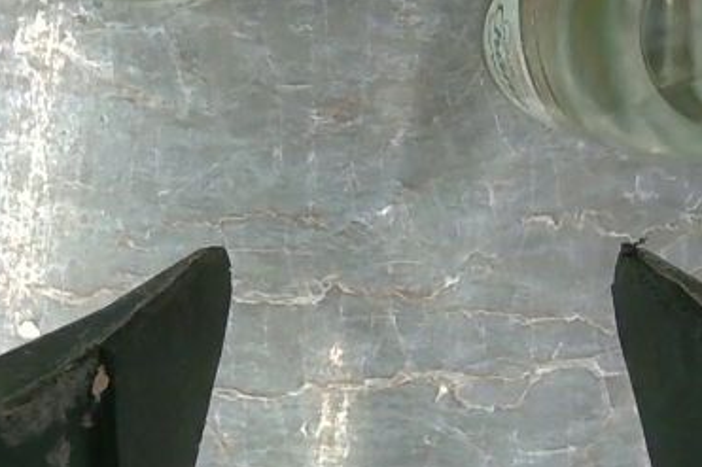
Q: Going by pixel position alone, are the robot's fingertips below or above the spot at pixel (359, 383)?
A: Above.
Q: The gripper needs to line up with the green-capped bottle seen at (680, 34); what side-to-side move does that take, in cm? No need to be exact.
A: Right: 5 centimetres.
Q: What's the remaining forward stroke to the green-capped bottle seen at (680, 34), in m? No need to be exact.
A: 0.03 metres.
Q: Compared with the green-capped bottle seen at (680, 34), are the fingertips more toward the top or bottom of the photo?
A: Bottom.
